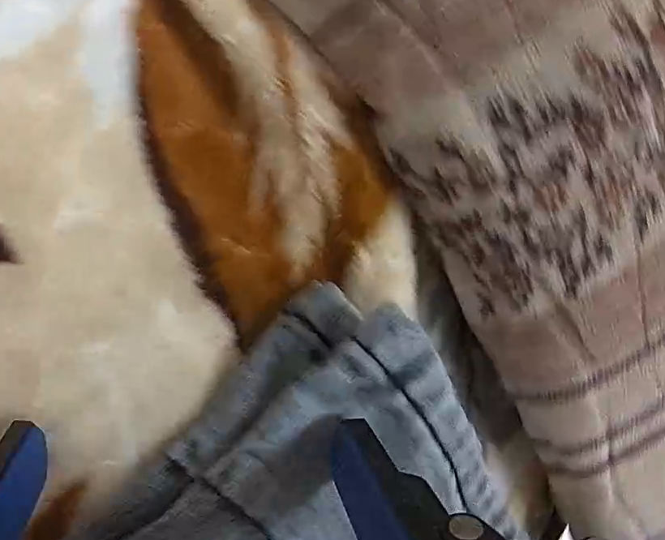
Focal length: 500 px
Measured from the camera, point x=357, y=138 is 14.8 cm away.
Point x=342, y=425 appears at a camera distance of 11.8 cm.
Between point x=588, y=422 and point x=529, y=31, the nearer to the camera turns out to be point x=529, y=31.
